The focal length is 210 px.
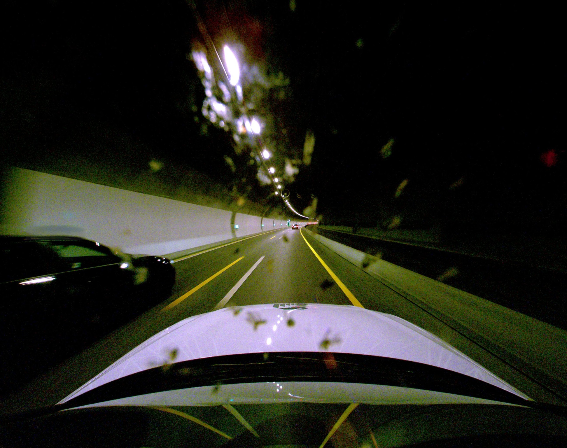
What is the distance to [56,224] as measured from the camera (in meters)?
6.32

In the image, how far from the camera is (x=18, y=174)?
5.31 meters

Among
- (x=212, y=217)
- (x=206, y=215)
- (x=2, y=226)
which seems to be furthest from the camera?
(x=212, y=217)

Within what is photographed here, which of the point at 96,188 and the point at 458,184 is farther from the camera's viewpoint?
the point at 458,184

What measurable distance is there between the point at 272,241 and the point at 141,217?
10.3 meters

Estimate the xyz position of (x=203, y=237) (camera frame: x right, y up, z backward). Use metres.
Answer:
(-6.52, -1.13, -16.54)

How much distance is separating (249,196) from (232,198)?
516 cm

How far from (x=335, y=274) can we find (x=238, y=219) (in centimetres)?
2252

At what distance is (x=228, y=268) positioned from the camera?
745 centimetres

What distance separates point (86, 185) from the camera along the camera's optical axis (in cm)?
706

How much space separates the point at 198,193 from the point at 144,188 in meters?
5.00

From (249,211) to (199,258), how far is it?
2237 centimetres

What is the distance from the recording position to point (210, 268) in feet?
24.5

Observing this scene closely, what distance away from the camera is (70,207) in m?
6.71

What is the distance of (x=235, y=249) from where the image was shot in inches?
516

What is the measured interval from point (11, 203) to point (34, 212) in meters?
0.51

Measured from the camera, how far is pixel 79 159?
6545mm

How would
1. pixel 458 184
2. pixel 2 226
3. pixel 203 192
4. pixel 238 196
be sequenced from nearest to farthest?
pixel 2 226 < pixel 458 184 < pixel 203 192 < pixel 238 196

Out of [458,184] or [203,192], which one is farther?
[203,192]

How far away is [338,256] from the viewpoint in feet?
31.7

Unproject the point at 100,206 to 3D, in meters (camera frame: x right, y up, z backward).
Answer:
(-6.80, 0.58, -7.72)

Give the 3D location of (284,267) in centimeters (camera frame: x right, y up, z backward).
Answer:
(-11, -155, -742)
